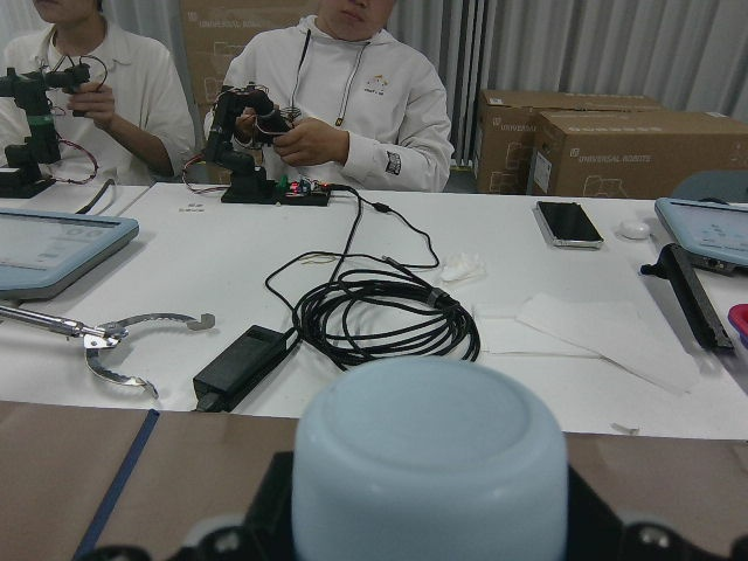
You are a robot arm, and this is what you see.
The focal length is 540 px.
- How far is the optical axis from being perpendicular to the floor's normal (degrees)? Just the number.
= 32
